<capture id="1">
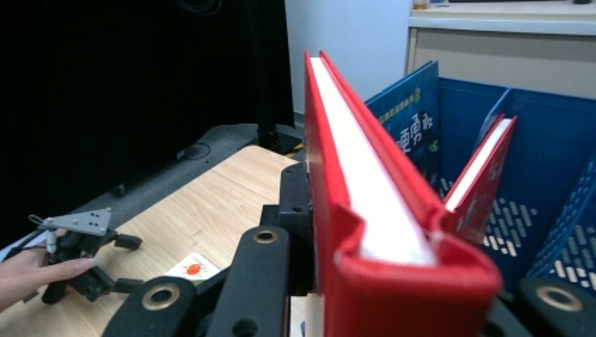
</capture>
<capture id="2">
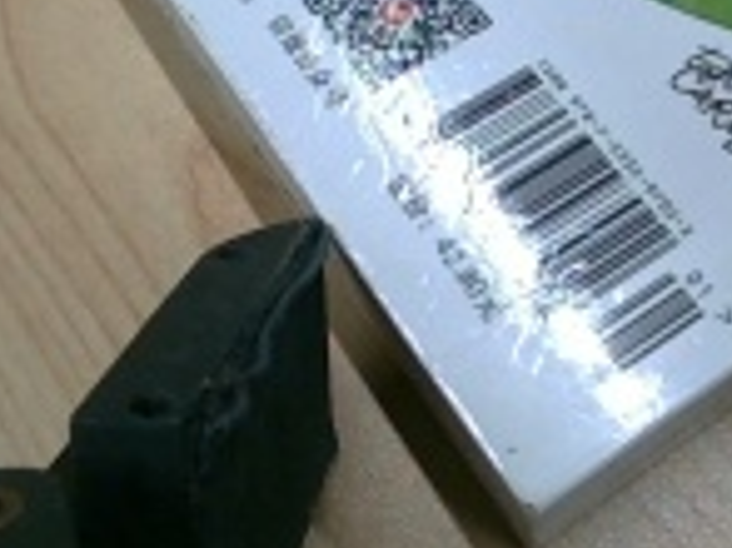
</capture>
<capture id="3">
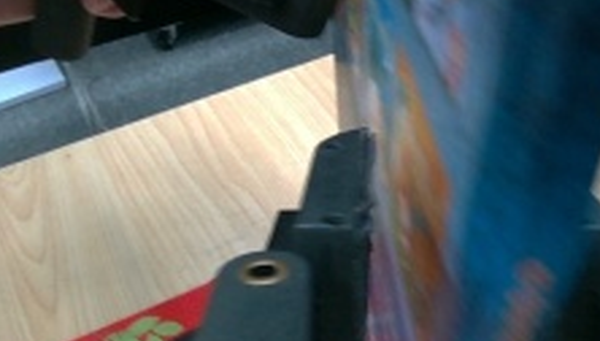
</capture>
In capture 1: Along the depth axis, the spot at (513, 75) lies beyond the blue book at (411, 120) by 89 cm.
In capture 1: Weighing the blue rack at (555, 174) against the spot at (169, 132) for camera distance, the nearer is the blue rack at (555, 174).
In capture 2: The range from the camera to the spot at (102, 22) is 13 cm.
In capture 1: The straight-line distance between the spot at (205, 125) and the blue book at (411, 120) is 173 cm.
